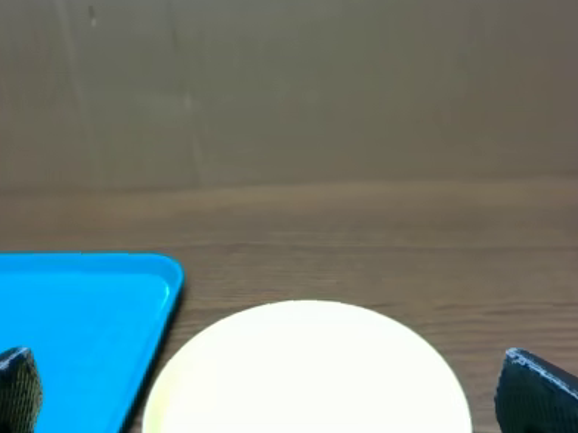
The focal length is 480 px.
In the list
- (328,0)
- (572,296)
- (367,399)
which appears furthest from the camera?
(328,0)

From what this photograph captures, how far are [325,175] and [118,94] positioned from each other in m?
0.281

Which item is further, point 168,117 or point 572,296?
point 168,117

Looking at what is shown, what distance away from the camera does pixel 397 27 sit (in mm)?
537

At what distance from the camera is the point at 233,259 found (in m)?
0.468

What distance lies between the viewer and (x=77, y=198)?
0.614 metres

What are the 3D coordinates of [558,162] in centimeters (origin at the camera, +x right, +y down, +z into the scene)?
(33.2, -6.7, 60.3)

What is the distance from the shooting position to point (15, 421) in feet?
0.281

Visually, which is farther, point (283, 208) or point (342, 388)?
point (283, 208)

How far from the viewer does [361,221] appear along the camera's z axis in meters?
0.522

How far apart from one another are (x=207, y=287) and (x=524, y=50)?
438 millimetres

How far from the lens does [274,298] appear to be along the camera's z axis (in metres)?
0.411

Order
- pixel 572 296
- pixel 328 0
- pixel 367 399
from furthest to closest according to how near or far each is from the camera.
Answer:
pixel 328 0 > pixel 572 296 > pixel 367 399

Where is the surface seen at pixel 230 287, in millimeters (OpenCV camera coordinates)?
(-52, 63, 426)

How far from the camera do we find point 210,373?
0.317 m

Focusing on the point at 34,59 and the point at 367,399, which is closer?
the point at 367,399

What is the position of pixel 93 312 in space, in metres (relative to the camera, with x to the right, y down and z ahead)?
(-0.166, 0.082, 0.400)

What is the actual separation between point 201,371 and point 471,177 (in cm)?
43.6

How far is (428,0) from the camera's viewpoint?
0.523m

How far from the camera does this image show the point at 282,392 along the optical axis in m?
0.313

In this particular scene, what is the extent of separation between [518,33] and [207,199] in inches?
15.95

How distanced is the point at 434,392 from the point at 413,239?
0.721 feet

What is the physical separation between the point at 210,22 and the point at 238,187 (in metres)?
0.204
